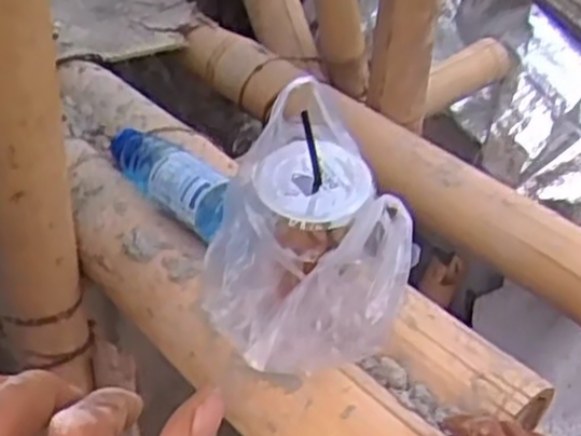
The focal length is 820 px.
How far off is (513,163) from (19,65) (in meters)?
0.742

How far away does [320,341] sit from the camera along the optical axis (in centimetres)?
62.8

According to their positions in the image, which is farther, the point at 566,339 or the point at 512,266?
the point at 566,339

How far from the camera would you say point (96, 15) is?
111.5 cm

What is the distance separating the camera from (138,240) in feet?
2.510

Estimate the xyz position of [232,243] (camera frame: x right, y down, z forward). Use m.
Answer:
(-0.049, 0.021, 0.688)

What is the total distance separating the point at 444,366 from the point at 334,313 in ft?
0.363

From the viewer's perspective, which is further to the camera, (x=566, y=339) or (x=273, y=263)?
(x=566, y=339)

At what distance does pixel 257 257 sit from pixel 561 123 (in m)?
0.634

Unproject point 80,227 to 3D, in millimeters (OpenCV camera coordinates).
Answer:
(-206, 9, 811)

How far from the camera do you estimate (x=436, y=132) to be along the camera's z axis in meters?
1.237

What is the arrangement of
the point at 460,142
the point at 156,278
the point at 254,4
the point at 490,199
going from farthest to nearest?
the point at 460,142 → the point at 254,4 → the point at 490,199 → the point at 156,278

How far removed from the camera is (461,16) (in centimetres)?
133.9

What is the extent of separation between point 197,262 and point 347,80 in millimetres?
423

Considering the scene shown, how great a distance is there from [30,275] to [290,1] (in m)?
0.543

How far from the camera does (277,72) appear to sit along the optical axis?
102.7cm

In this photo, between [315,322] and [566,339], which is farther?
[566,339]

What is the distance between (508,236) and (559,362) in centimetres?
45.4

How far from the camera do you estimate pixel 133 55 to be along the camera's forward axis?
104.2cm

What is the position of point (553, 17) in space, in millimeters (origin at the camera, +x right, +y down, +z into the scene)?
(376, -286, 1158)

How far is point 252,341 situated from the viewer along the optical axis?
65.0 centimetres

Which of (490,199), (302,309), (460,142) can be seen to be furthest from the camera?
(460,142)

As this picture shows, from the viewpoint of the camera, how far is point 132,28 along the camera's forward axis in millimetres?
1081
